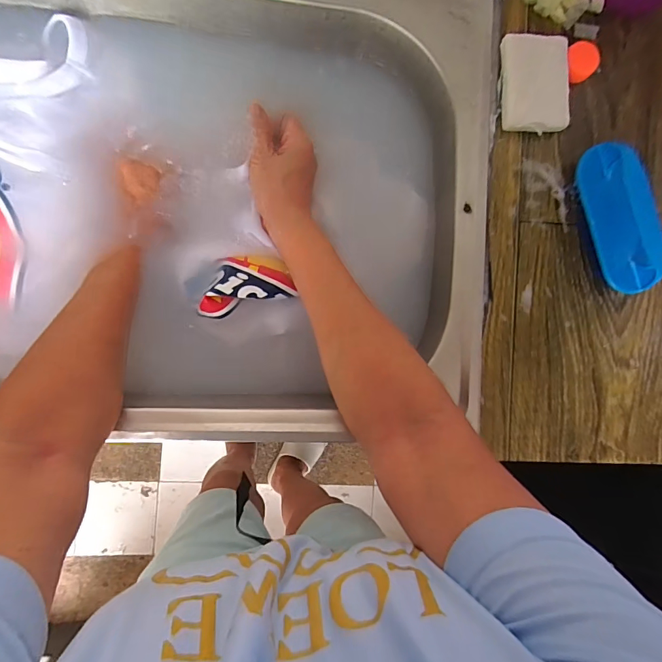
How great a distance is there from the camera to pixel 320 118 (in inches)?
15.82

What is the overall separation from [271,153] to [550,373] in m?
0.328

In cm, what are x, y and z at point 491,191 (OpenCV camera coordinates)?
(14.4, -12.5, 37.3)

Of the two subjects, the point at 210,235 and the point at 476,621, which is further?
the point at 210,235

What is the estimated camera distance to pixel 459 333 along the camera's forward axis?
372mm

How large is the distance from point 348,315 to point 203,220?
17.4 centimetres

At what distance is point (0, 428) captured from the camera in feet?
0.815

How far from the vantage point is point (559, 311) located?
0.383 metres

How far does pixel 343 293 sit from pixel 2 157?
0.318 metres

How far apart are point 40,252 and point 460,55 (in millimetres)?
417

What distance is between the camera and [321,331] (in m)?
0.350

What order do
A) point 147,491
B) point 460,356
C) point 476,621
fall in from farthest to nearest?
point 147,491 → point 460,356 → point 476,621

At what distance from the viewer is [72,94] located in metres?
0.375

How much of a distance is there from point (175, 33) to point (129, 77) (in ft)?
0.194

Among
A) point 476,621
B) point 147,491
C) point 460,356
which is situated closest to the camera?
point 476,621

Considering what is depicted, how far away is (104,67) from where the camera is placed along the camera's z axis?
381 millimetres

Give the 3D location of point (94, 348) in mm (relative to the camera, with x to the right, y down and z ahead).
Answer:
(-180, 14, 317)

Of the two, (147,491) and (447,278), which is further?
(147,491)

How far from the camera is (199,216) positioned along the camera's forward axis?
393 mm

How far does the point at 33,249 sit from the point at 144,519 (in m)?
0.973

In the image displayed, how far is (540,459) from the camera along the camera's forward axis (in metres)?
0.383

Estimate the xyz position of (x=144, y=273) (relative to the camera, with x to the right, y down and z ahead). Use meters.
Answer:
(-0.170, -0.052, 0.381)
